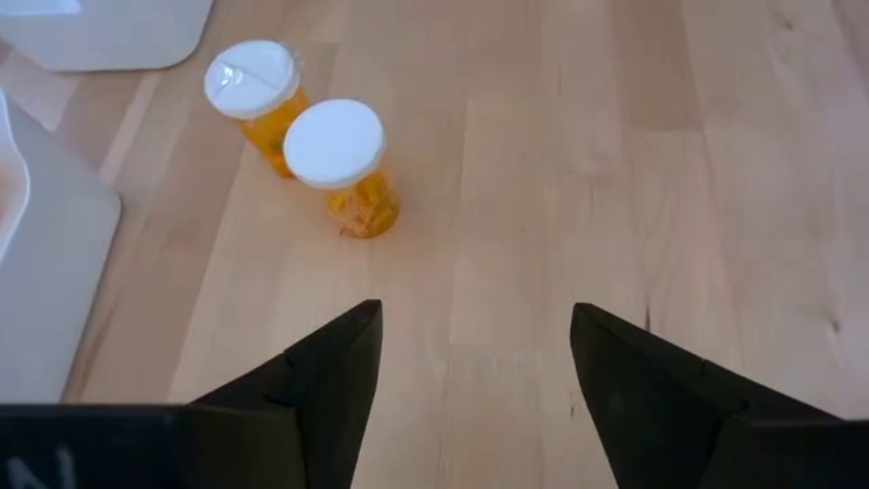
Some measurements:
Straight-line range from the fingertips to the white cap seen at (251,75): 0.180 m.
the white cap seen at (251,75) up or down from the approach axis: Up.
